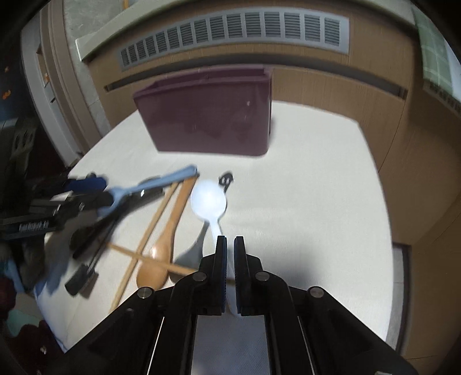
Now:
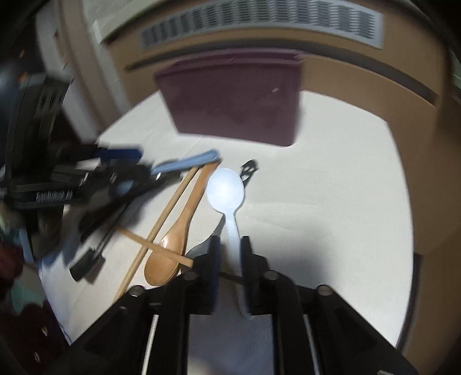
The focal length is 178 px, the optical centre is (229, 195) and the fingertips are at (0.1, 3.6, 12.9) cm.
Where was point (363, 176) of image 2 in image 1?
[337, 177]
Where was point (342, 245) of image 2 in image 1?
[324, 246]
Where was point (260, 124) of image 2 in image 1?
[235, 137]
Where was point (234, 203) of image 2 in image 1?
[218, 211]
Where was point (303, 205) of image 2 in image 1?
[281, 210]
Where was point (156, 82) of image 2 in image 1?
[134, 102]
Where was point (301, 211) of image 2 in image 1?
[280, 216]
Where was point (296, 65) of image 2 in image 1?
[266, 81]
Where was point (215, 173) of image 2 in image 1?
[197, 185]
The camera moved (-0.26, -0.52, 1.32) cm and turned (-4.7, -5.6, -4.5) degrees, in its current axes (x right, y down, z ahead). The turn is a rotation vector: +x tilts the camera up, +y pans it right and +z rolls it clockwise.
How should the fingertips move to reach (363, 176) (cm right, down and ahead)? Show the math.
Same point in image 1: (337, 177)
Lens distortion: too large to triangulate
Estimated depth ≈ 16.1 cm
Right of the camera ≈ 15.5 cm
Down from the camera ≈ -2.3 cm
From the fingertips = (right, down, depth) - fingertips = (15.5, -2.3, 16.1) - (0.1, 3.6, 12.9) = (15.4, -5.9, 3.2) cm
Is that point where the fingertips would close? no
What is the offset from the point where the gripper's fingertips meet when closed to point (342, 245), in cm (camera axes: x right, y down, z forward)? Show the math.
Same point in image 1: (324, 246)
Lens distortion: too large to triangulate
Estimated depth ≈ 12.4 cm
Right of the camera ≈ 9.5 cm
Down from the camera ≈ 4.1 cm
From the fingertips = (right, down, depth) - fingertips = (9.5, 4.1, 12.4) - (0.1, 3.6, 12.9) = (9.4, 0.5, -0.5) cm
Is that point where the fingertips would close? no
